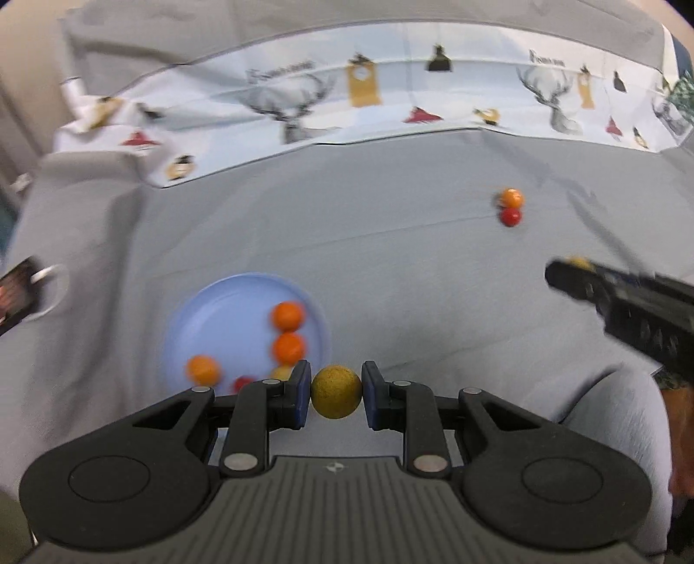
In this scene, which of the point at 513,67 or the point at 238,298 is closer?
the point at 238,298

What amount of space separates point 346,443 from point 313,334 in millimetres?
122

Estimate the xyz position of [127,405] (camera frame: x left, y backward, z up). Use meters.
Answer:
(0.262, -0.319, -0.143)

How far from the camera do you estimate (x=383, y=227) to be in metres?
0.434

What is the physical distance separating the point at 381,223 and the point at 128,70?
0.559m

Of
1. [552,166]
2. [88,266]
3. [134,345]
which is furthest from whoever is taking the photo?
[552,166]

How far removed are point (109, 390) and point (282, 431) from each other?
222 mm

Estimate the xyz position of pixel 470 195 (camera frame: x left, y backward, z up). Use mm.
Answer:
(-204, -455, 146)

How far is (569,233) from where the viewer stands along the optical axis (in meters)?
0.412

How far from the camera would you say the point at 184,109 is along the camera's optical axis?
0.495 metres

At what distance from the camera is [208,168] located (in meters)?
0.528

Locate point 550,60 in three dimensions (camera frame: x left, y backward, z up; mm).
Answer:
(-490, -479, 532)

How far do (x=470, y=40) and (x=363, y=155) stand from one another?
360mm

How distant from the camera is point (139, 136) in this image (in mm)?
443

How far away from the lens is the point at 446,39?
18.45 inches

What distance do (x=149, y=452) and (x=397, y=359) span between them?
30.9cm

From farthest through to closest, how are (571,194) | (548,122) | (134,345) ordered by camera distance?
(548,122) > (571,194) > (134,345)

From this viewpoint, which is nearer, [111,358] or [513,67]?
[111,358]

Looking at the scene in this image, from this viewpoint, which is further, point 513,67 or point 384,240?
point 513,67

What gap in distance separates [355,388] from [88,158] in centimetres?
47.3

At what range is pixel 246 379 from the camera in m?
0.317

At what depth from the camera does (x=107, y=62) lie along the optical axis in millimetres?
374

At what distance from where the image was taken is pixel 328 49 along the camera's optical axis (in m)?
0.477
